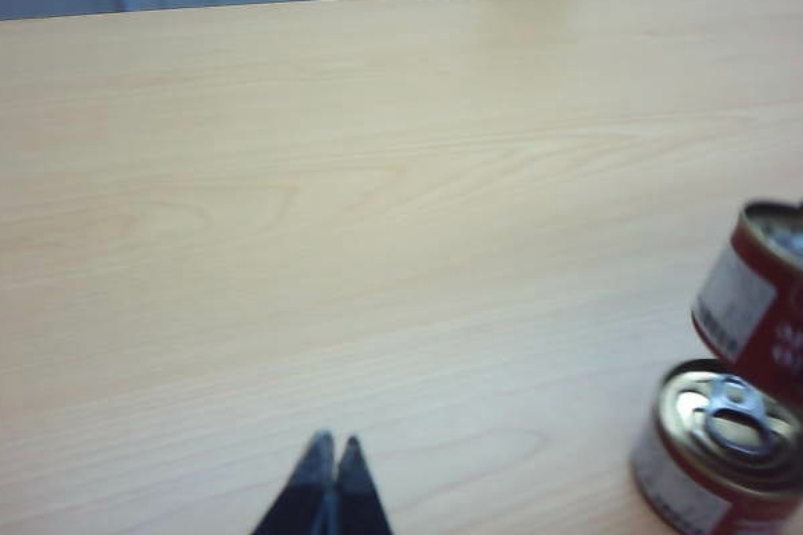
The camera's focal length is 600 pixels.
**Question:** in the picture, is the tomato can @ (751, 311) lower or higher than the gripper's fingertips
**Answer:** Higher

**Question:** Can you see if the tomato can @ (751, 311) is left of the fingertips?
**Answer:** No

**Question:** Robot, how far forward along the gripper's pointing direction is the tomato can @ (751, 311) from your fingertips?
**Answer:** 8.0 cm

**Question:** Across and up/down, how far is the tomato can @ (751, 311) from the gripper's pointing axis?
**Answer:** 11.3 cm right; 3.2 cm down

